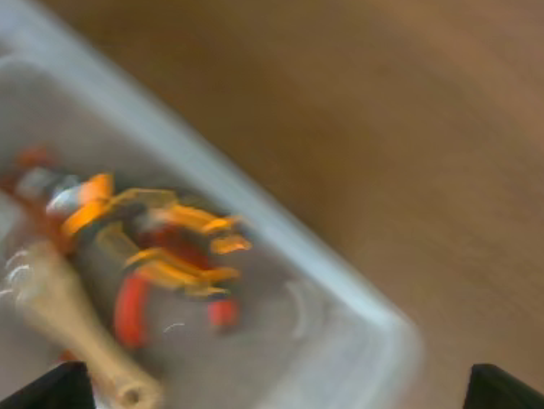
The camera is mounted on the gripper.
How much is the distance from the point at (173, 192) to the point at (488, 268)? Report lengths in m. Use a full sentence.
The distance of the point at (173, 192) from the point at (488, 268) is about 0.221 m.
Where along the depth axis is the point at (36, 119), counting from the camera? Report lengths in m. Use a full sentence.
The point at (36, 119) sits 0.308 m from the camera.
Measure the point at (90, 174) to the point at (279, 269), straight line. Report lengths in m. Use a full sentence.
A straight line from the point at (90, 174) to the point at (279, 269) would be 0.140 m long.
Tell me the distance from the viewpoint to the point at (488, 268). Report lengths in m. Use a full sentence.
The camera sees the point at (488, 268) at a depth of 0.322 m.
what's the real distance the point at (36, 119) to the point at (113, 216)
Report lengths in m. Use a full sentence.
The point at (36, 119) and the point at (113, 216) sit about 0.088 m from each other.
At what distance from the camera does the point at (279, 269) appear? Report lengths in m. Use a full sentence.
Judging by eye, the point at (279, 269) is 0.314 m from the camera.
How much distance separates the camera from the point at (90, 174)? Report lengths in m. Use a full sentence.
The z-distance from the camera to the point at (90, 174) is 0.309 m.
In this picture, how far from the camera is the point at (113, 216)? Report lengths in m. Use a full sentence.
From the viewpoint of this photo, the point at (113, 216) is 0.287 m away.
